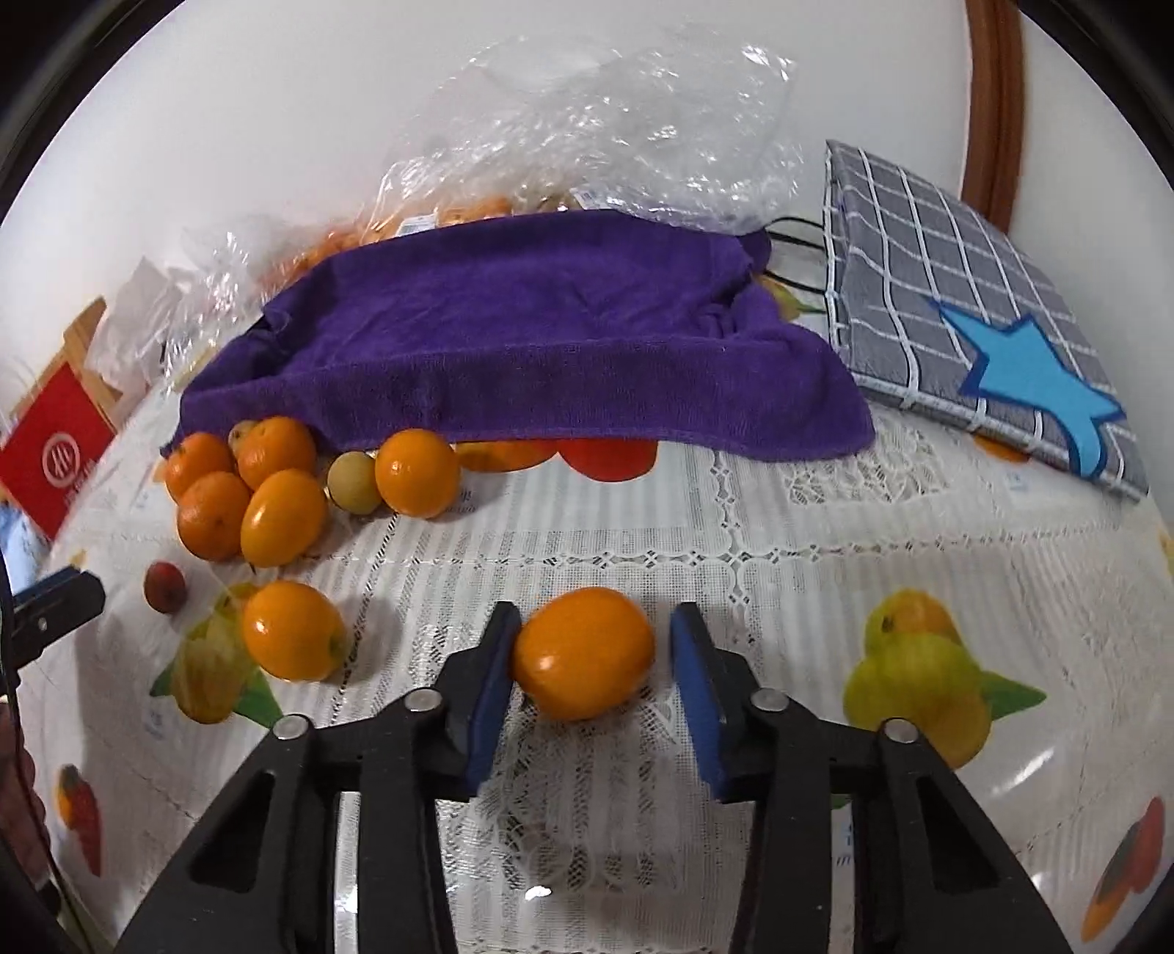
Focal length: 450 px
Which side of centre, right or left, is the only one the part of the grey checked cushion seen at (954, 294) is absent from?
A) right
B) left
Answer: B)
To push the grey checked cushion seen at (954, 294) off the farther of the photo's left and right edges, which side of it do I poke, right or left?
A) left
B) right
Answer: B)
